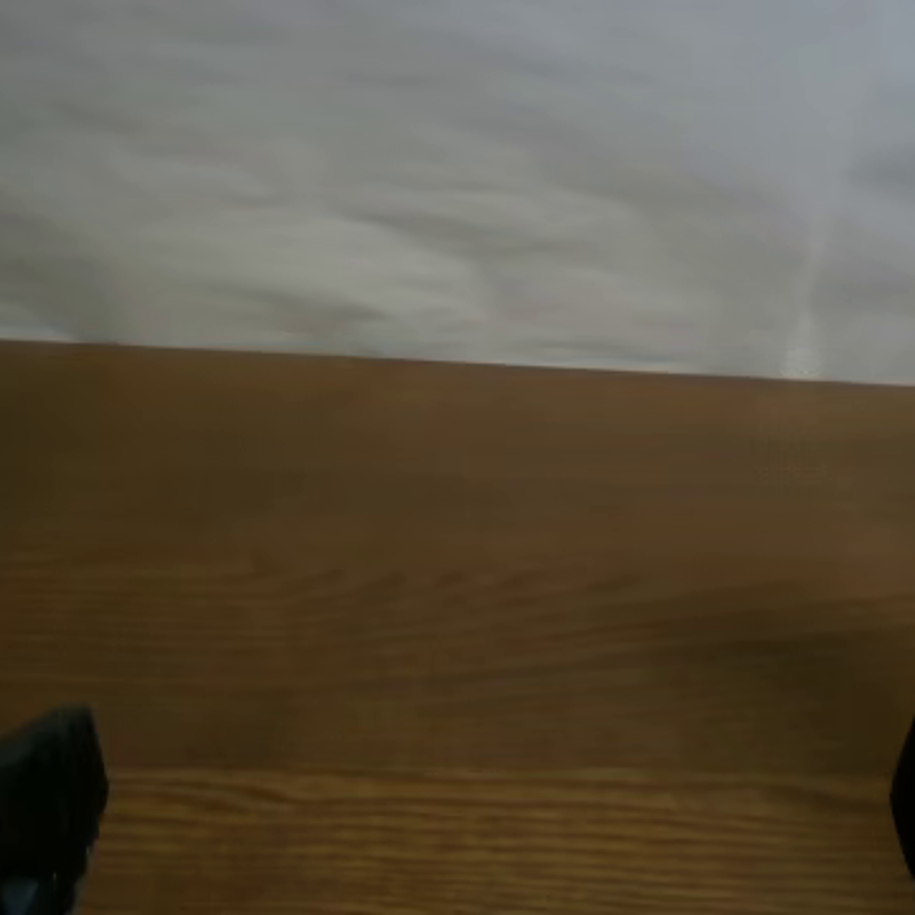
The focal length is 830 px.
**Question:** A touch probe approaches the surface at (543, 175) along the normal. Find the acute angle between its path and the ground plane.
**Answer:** approximately 1 degree

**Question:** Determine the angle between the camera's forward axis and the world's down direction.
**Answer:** approximately 60 degrees

